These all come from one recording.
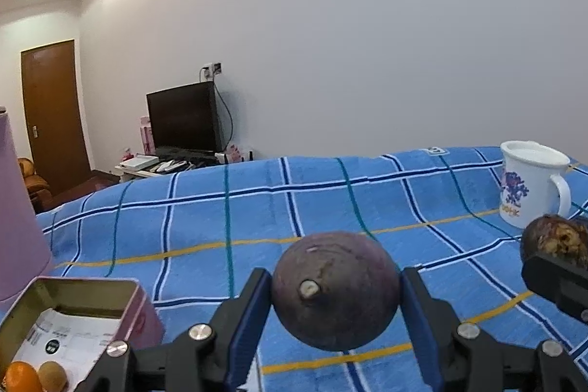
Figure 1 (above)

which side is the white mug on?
right
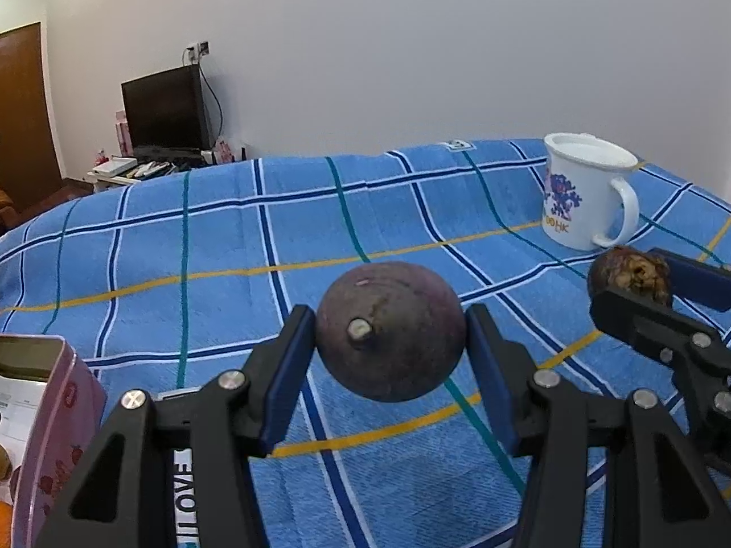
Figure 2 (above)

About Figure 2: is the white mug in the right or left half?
right
